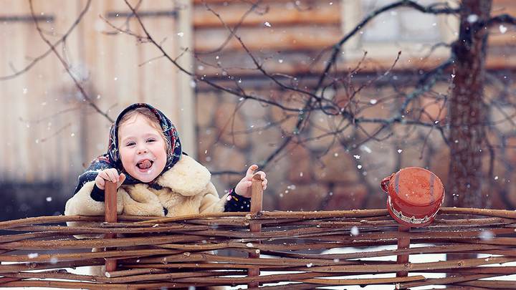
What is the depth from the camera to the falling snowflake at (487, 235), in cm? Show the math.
Opposite edges: (478, 235), (494, 235)
True size parallel to the image plane: about 3.5 cm
Size in pixels = 494 - 478 = 16 px
Focal length: about 3050 px
Distance = focal length * true size / size in pixels = 3050 * 3.5 / 16 = 667.2 cm
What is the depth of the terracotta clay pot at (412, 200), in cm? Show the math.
Opposite edges: (381, 188), (444, 188)
True size parallel to the image plane: about 13.8 cm
Size in pixels = 444 - 381 = 63 px
Distance = focal length * true size / size in pixels = 3050 * 13.8 / 63 = 668.1 cm
